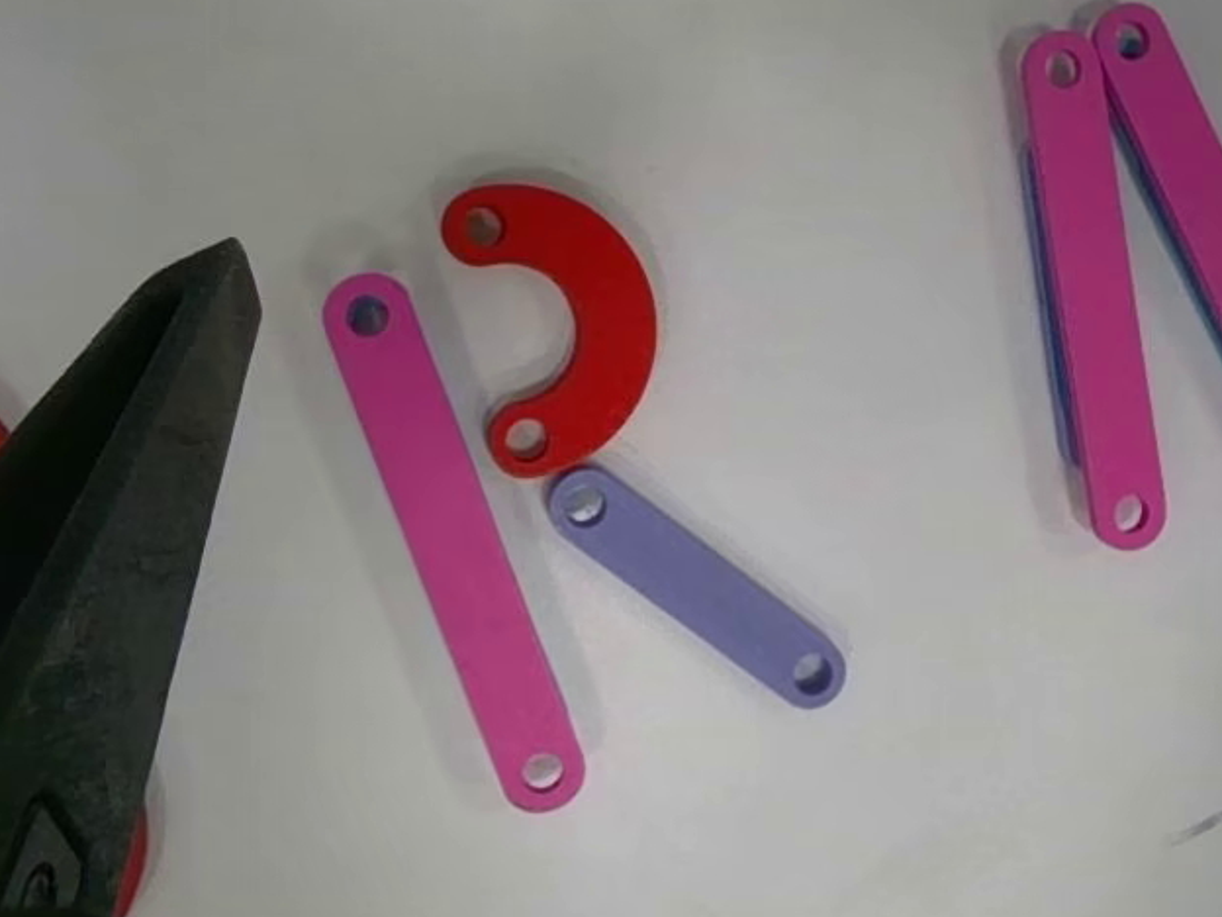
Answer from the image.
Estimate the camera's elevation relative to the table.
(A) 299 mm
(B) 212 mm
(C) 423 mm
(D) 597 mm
(A) 299 mm
